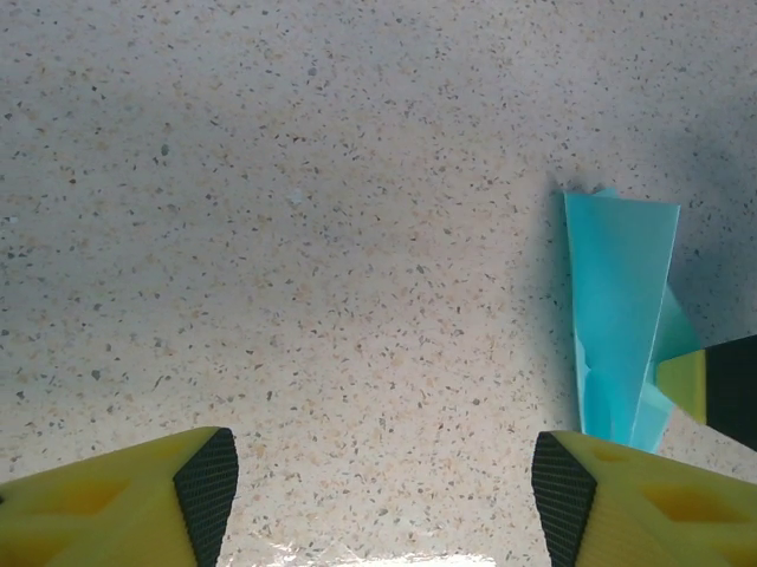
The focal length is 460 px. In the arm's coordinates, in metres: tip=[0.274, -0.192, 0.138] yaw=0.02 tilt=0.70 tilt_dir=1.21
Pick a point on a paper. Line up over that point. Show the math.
Paper: at (632, 325)
Where the gripper would land: (302, 400)
Gap right in the picture ≈ 0.167 m
Gap up in the picture ≈ 0.038 m
Picture right, in the arm's axes = (cos(yaw), sin(yaw)) = (cos(0.02), sin(0.02)) = (1.000, 0.020)
Picture up, in the arm's axes = (-sin(yaw), cos(yaw)) = (-0.020, 1.000)
Move = gap right × picture right + gap up × picture up = 0.167 × (1.000, 0.020) + 0.038 × (-0.020, 1.000) = (0.166, 0.041) m
Target = tip + move = (0.274, -0.192) + (0.166, 0.041) = (0.440, -0.151) m
Distance to move = √(0.166² + 0.041²) = 0.171 m
Lined up before the move (within 0.02 m)? 0.171 ≥ 0.02, so no
